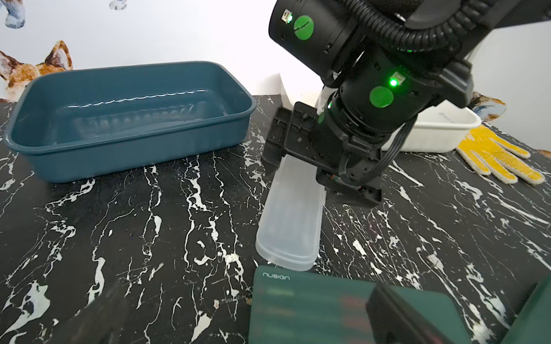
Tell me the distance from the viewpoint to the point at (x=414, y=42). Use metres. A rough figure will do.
In camera coordinates, the point at (x=414, y=42) has a depth of 0.13 metres.
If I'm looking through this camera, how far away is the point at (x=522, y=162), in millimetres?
Looking through the camera, the point at (x=522, y=162) is about 514 millimetres away.
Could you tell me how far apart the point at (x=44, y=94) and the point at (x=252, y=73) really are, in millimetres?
The actual distance between the point at (x=44, y=94) and the point at (x=252, y=73) is close to 421 millimetres.
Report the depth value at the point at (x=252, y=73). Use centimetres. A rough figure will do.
From where the picture was taken, the point at (x=252, y=73) is about 61 centimetres away.
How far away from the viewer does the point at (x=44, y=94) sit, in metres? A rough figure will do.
The camera is separated from the point at (x=44, y=94) by 0.39 metres.
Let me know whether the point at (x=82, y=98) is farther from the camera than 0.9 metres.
No
